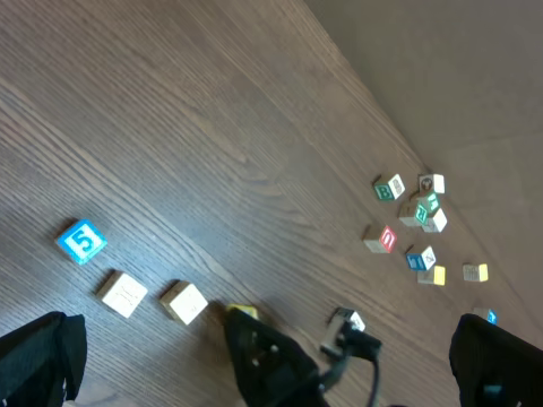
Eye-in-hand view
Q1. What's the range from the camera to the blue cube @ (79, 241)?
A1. approx. 30.4 cm

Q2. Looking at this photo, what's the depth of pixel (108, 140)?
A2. approx. 35.3 cm

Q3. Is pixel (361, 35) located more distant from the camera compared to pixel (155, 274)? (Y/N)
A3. Y

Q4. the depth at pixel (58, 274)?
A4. approx. 31.8 cm

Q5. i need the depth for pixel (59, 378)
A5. approx. 8.4 cm

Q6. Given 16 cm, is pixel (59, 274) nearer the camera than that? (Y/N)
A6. N

